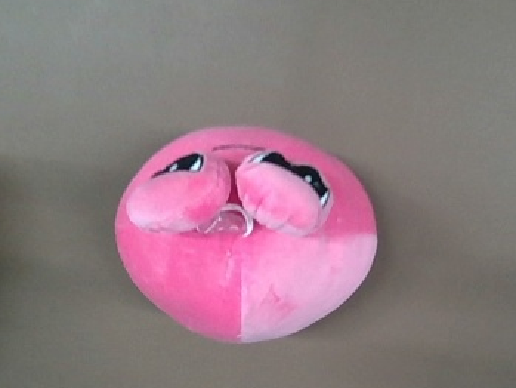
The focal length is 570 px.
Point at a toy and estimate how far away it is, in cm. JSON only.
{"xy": [246, 227], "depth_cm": 34.9}
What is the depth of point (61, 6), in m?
0.456
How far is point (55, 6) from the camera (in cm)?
45.6
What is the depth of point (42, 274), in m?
0.509
